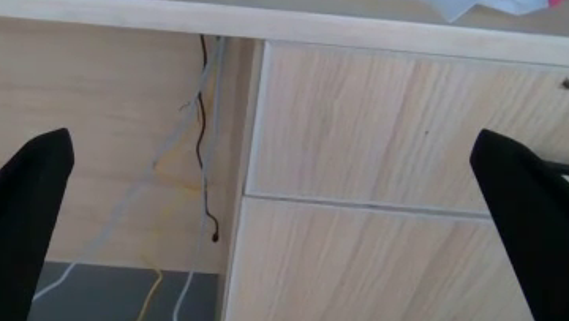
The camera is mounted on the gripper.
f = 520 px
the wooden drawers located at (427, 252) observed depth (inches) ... 17
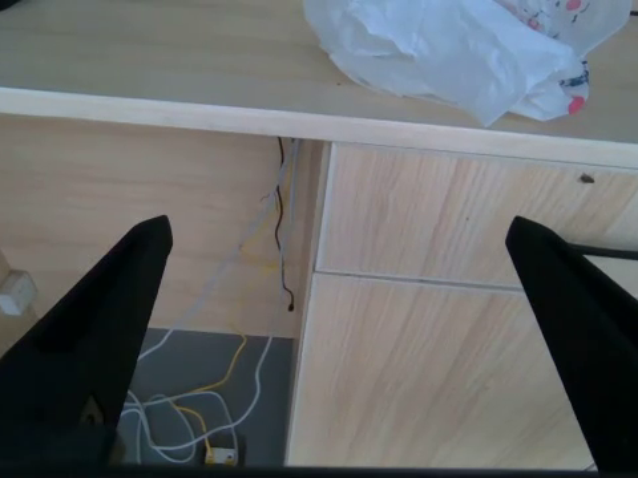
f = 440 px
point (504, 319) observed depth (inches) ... 17
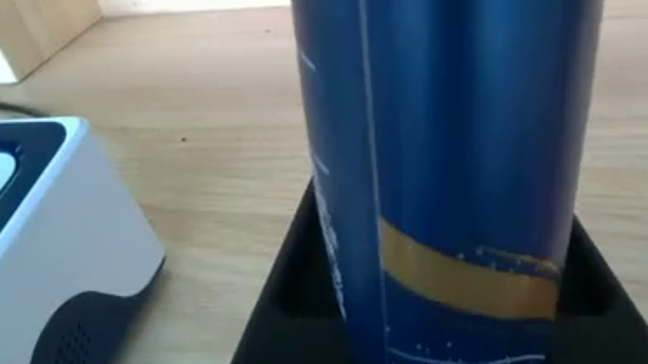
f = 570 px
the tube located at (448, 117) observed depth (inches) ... 2
